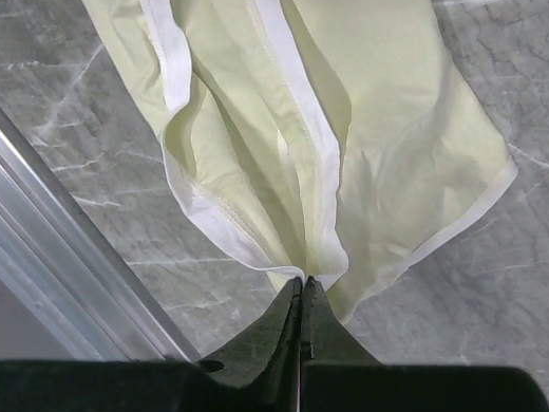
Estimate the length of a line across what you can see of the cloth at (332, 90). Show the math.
Physical size ~ 13.4 cm
Edge pixels: (167, 177), (439, 36)
Size in the image = sqrt((439 - 167)**2 + (177 - 36)**2) = 306 px
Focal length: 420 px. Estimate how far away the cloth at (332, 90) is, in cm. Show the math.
Distance = focal length * physical size / size in the image = 420 * 13.4 / 306 = 18.4 cm
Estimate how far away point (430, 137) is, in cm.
19.9
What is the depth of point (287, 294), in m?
0.125
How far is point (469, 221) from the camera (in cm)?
21.3
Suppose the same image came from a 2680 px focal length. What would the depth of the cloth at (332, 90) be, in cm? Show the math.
Distance = focal length * physical size / size in the image = 2680 * 13.4 / 306 = 117.4 cm
